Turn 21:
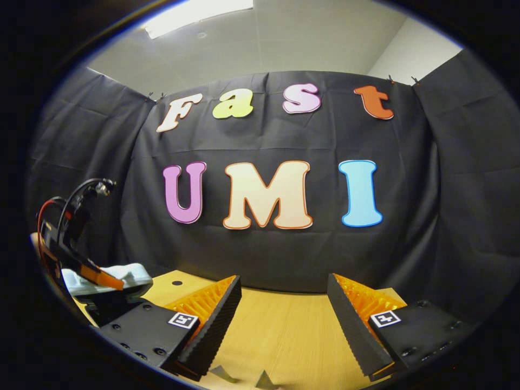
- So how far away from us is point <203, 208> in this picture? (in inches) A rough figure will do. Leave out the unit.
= 30
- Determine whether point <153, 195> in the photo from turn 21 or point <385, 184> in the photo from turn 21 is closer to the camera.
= point <385, 184> in the photo from turn 21
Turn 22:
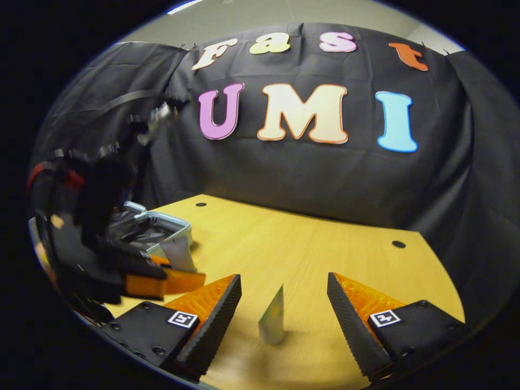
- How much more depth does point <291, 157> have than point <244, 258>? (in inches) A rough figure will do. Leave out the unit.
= 10
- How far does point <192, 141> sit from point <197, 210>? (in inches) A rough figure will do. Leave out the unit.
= 17
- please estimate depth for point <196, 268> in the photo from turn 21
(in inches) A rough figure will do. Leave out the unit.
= 30
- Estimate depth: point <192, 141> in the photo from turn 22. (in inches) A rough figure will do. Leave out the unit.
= 35
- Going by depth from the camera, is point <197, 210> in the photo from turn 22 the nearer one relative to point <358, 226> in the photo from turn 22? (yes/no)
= No.
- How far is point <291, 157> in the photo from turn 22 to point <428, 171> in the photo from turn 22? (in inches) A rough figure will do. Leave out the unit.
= 24
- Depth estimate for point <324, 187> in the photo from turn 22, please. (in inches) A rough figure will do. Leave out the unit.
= 27
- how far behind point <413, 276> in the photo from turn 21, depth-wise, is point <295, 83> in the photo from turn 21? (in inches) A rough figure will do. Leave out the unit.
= 10
